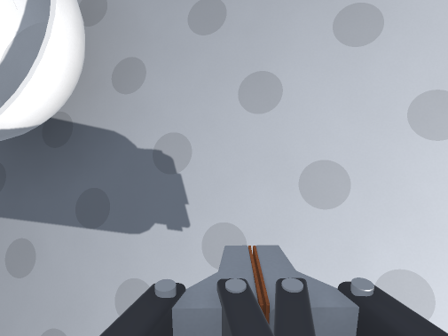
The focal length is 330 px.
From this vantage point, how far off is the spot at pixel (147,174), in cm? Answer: Relative to the camera, the spot at pixel (147,174) sits at a depth of 17.1 cm.
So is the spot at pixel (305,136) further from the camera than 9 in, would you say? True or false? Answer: False.
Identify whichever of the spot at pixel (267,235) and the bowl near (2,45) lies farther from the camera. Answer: Between the spot at pixel (267,235) and the bowl near (2,45), the one lying at greater depth is the bowl near (2,45).
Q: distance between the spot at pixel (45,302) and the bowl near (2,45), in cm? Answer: A string stretched from the spot at pixel (45,302) to the bowl near (2,45) would measure 15.7 cm.
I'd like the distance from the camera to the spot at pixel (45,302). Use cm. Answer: The depth of the spot at pixel (45,302) is 17.5 cm.
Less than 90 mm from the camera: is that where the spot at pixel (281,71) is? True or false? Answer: False.
